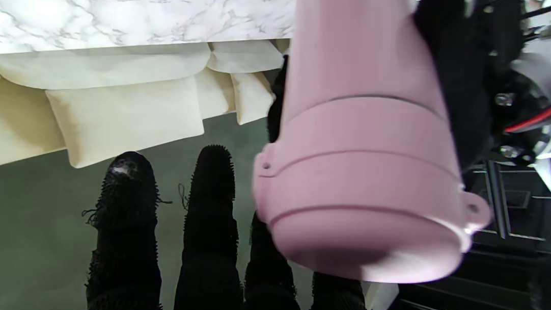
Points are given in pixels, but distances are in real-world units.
Compute the norm of the vector from the spot at (x=347, y=153) to the spot at (x=155, y=126).
=> I get 0.615 m.
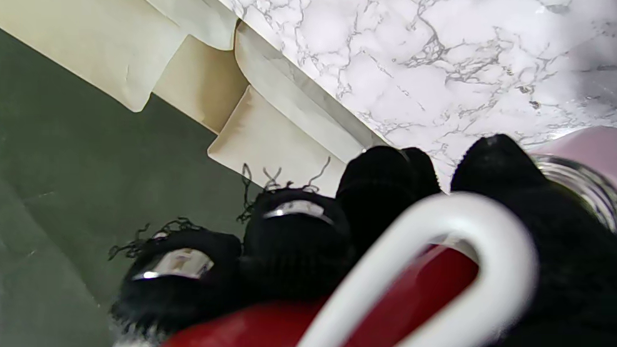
Compute the norm of the vector from the spot at (x=25, y=311) to the spot at (x=109, y=214).
=> I get 0.161 m.
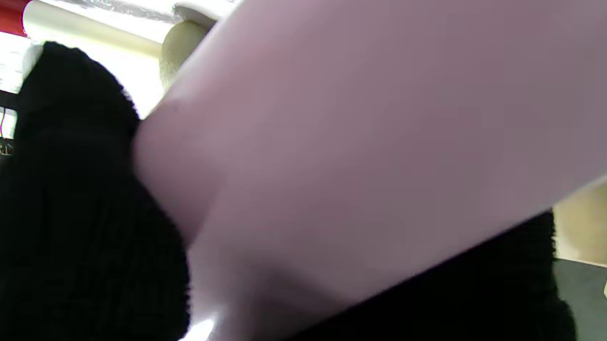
Compute the norm of the vector from the spot at (x=528, y=95) to the spot at (x=202, y=197).
=> I get 0.060 m.
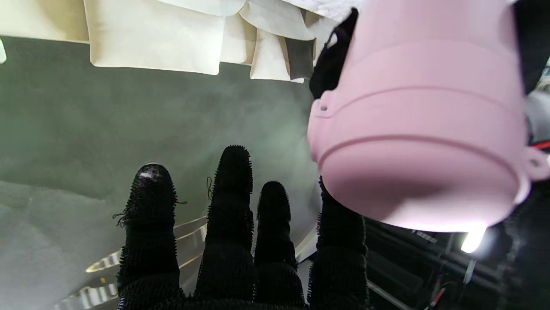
Compute the norm of the vector from the spot at (x=18, y=59) to the spot at (x=353, y=165).
=> I get 0.557 m.
